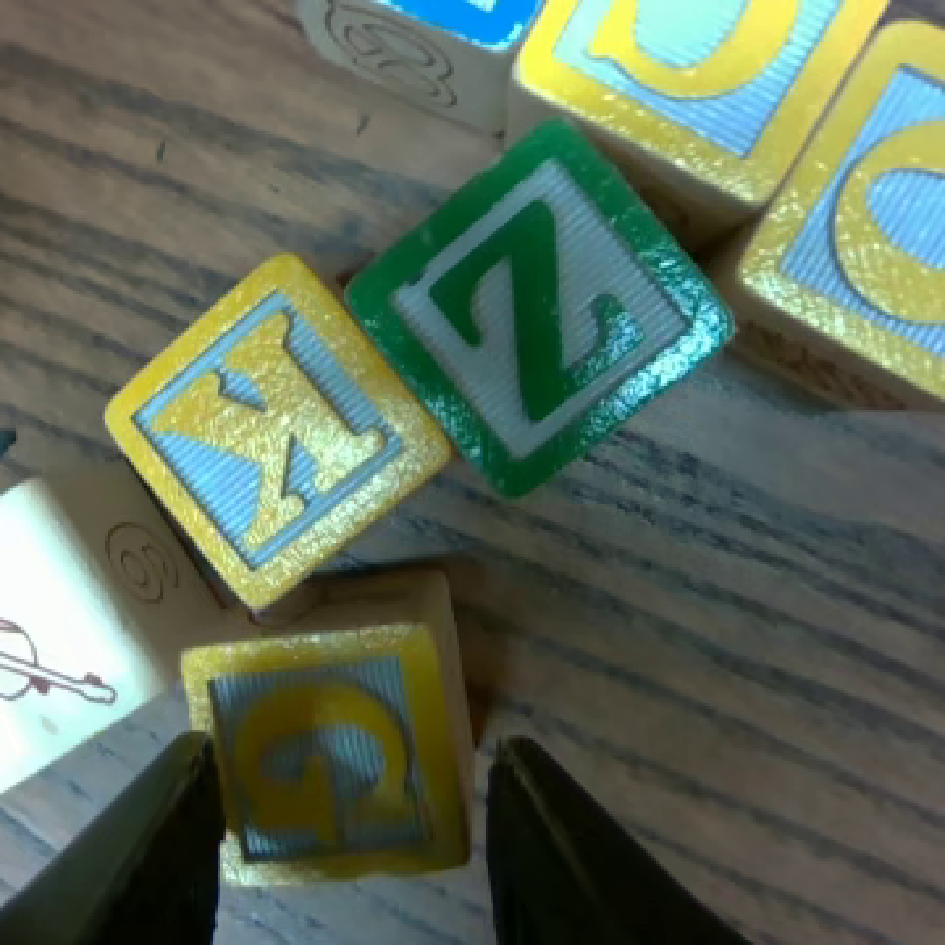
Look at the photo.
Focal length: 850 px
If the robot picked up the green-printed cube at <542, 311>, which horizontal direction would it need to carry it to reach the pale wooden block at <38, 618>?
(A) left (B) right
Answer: A
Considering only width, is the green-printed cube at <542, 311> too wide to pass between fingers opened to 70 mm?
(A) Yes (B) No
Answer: B
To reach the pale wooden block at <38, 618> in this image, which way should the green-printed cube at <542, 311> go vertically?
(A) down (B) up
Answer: A
